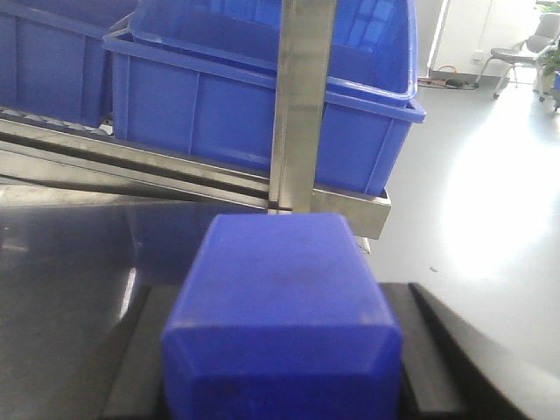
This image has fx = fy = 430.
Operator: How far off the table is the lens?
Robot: 12 in
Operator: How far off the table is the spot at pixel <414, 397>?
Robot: 9 in
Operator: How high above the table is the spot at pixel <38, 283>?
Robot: 0 in
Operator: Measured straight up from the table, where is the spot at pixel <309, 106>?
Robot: 6 in
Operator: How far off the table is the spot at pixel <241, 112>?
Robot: 4 in
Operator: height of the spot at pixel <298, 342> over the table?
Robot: 10 in
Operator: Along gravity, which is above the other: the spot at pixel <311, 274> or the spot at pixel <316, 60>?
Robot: the spot at pixel <311, 274>
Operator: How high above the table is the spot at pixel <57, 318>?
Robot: 0 in
